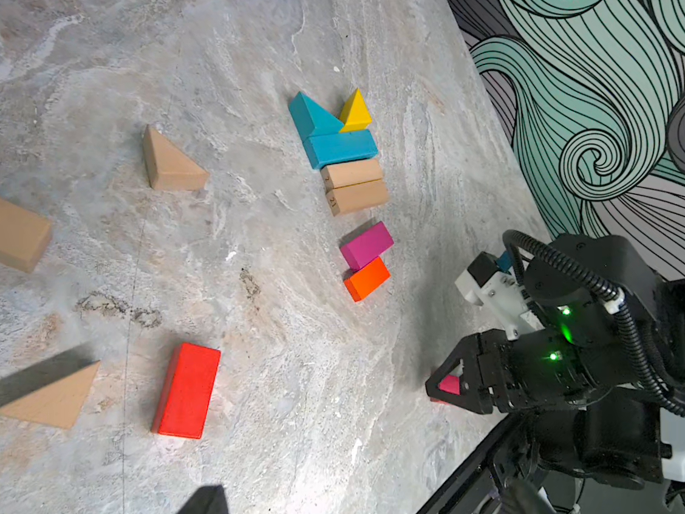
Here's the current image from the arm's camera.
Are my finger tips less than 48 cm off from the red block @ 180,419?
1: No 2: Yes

2

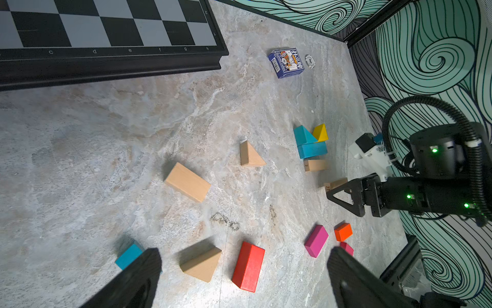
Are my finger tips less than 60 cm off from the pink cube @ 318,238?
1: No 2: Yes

2

